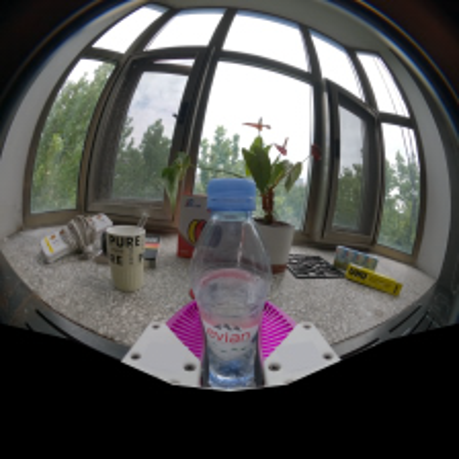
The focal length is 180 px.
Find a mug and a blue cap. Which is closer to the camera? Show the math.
Mug: at (126, 244), depth ≈ 30.4 cm
Blue cap: at (222, 193), depth ≈ 9.3 cm
Depths: 9.3 < 30.4
Closer to the camera: blue cap
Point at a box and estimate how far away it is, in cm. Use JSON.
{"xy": [193, 214], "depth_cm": 56.2}
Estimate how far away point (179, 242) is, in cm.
57.8
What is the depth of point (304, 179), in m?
0.934
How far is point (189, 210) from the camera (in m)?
0.559
